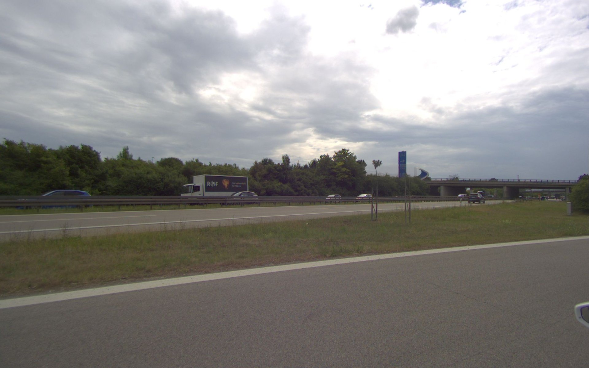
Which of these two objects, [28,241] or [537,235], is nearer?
[28,241]

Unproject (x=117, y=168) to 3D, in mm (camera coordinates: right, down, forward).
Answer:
(-23741, -2273, 39873)

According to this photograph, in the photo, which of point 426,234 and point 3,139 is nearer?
point 426,234

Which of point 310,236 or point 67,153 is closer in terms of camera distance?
point 310,236

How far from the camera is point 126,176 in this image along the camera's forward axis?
1443 inches

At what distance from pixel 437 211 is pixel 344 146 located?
176ft

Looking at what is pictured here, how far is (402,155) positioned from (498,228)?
5.12 m

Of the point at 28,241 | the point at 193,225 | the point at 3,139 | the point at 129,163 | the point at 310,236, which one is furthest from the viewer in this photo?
the point at 129,163

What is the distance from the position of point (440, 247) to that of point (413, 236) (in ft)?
6.06

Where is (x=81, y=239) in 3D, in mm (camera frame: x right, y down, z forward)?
(-5408, 1279, 7581)

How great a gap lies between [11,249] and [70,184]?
31693 mm

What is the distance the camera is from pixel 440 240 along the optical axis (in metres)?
8.26

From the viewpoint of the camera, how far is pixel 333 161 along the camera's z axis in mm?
73891

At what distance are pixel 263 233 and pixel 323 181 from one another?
187 feet

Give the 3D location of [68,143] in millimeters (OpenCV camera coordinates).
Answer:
(-26781, -4774, 35414)

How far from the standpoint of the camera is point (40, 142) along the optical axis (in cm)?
3468

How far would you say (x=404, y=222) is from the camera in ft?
45.9

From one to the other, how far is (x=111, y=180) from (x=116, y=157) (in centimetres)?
1034

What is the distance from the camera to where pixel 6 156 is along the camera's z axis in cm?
3182

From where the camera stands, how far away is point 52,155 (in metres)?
32.4

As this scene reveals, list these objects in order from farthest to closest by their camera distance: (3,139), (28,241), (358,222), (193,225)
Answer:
(3,139), (358,222), (193,225), (28,241)

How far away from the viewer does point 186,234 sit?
8.94 m

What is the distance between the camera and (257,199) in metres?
27.9
